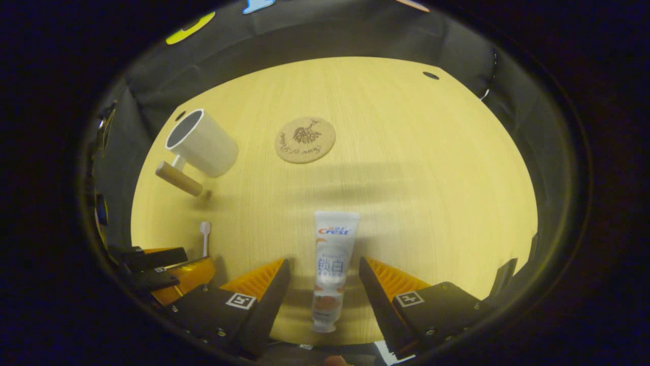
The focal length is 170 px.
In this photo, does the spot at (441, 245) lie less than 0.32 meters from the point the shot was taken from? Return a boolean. true
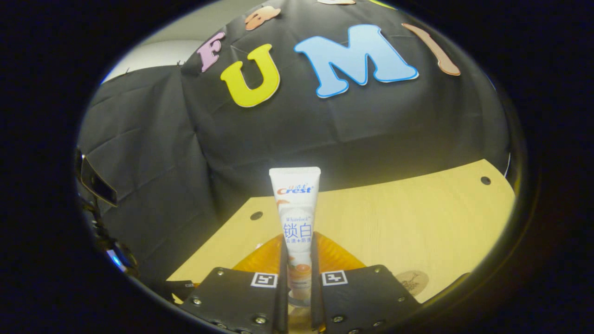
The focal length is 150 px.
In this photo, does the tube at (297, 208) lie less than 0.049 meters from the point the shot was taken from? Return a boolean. false
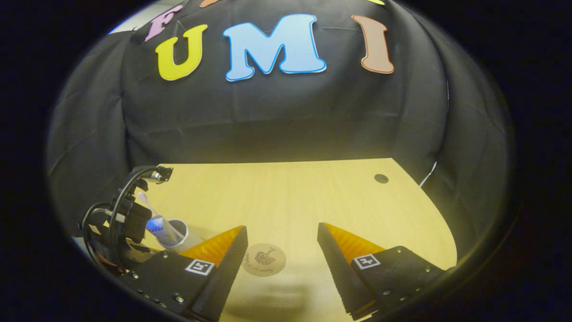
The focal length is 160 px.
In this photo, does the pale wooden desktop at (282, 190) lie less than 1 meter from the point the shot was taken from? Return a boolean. true
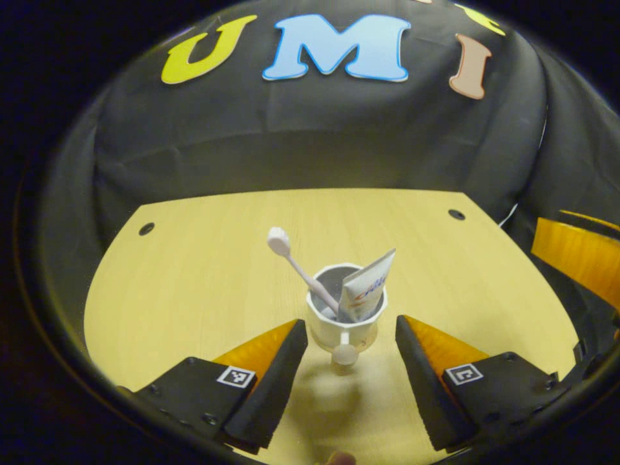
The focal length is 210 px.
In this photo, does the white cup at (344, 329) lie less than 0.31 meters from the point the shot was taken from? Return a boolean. true
